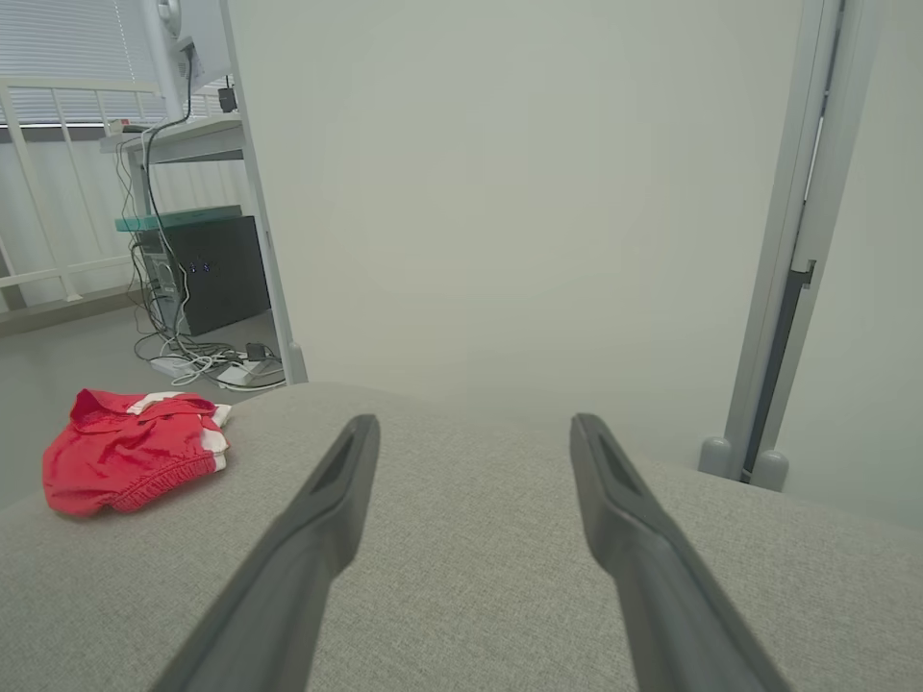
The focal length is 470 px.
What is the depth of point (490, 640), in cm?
26.1
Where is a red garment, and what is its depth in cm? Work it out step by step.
Position in the image: (130, 452)
Endpoints: (44, 451), (227, 458)
Size in the image = √((227 − 44)² + (458 − 451)²) = 183 px
True size ≈ 17.4 cm
Distance = focal length × true size ÷ size in the image = 470 × 17.4 ÷ 183 = 44.7 cm
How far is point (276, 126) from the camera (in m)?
0.959
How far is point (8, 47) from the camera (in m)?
2.077
